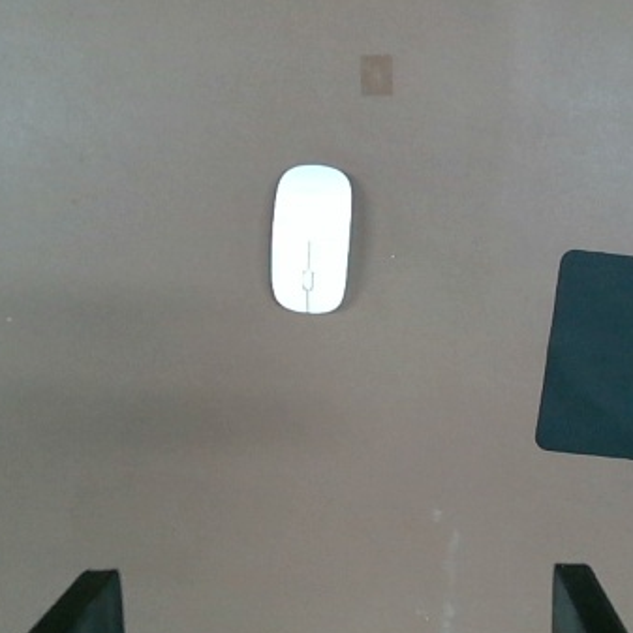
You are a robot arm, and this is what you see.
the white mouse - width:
6 cm
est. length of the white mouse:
11 cm
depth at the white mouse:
55 cm
